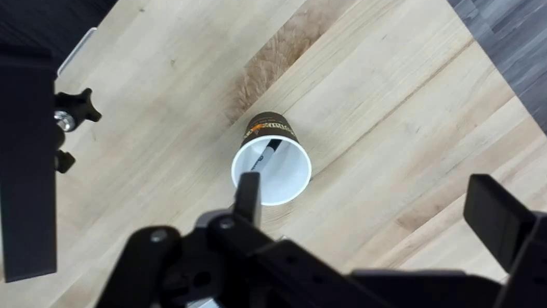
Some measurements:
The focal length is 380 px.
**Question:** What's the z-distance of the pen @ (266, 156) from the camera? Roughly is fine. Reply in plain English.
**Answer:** I'd estimate 458 mm.

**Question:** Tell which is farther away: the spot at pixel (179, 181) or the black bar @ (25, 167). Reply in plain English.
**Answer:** The spot at pixel (179, 181) is more distant.

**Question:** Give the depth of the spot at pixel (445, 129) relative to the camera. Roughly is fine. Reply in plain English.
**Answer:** The depth is 534 mm.

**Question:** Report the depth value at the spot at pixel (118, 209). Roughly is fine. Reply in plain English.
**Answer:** About 568 mm from the camera.

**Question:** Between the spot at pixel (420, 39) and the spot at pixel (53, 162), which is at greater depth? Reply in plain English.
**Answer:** The spot at pixel (420, 39) is farther.

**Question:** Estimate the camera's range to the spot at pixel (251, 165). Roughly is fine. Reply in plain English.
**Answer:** Looks like 509 mm.

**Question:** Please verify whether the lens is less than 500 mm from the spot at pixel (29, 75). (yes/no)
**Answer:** Yes

